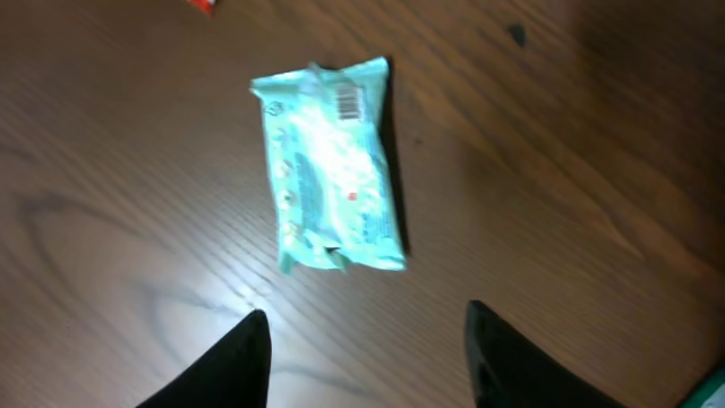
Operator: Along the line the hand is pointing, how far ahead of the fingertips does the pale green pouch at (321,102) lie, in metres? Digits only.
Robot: 0.15
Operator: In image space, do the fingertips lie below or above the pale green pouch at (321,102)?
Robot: Below
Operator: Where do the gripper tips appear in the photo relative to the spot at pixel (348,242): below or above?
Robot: Below
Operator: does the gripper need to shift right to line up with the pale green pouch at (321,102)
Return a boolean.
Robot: False
